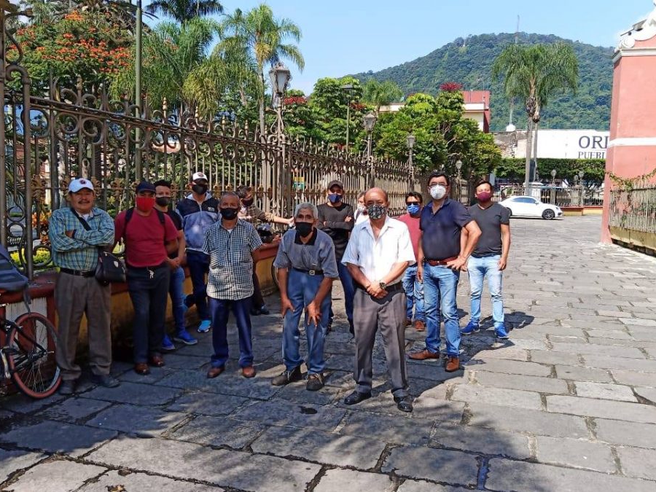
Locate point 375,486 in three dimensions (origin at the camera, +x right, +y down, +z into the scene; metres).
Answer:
(0.25, 1.31, 3.30)

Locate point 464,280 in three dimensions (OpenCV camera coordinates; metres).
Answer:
(2.58, 0.65, 11.49)

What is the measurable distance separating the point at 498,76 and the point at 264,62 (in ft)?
65.6

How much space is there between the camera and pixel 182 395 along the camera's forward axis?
4.76 m

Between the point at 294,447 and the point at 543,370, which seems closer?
the point at 294,447

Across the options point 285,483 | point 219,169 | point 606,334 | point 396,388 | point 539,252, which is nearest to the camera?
point 285,483

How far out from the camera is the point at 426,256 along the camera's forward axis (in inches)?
222

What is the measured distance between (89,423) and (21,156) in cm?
289

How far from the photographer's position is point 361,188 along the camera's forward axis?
13665 mm

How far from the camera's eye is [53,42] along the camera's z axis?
2293 centimetres

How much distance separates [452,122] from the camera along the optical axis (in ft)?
122

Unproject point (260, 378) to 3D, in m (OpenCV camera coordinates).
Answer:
(-0.58, 1.14, 5.21)

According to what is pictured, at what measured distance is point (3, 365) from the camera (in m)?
4.28

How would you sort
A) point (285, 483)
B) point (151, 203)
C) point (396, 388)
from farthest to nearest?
point (151, 203), point (396, 388), point (285, 483)

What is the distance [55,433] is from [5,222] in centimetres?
190

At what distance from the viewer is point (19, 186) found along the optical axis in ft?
17.2

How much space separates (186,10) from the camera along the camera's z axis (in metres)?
37.8

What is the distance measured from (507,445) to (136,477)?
2258mm

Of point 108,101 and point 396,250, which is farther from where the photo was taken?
point 108,101

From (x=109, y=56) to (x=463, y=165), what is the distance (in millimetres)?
24826

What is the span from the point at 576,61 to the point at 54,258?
146 feet

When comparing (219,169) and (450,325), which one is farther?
(219,169)
